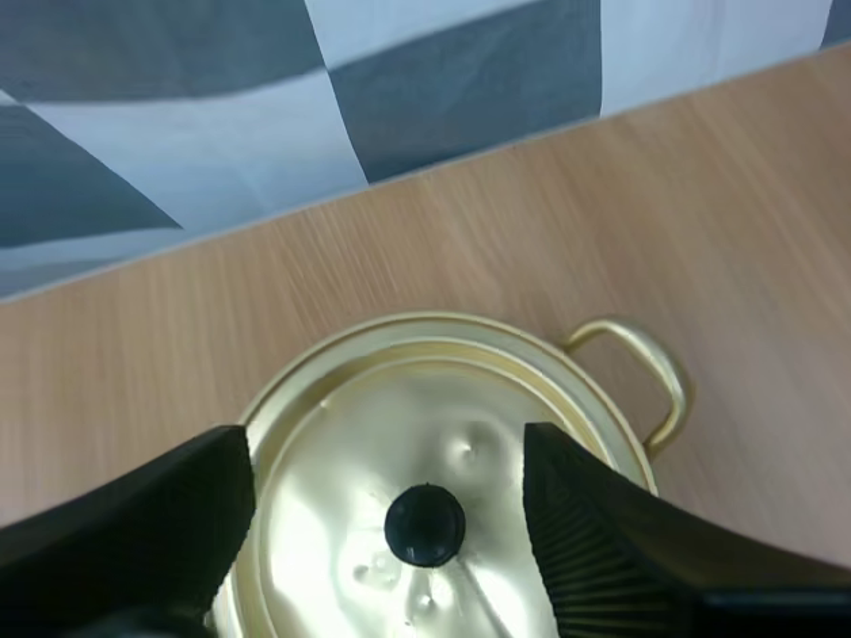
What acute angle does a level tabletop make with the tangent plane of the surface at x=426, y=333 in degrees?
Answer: 20 deg
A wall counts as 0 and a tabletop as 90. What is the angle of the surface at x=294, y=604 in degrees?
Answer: 80 deg
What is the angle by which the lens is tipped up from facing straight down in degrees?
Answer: 21 deg
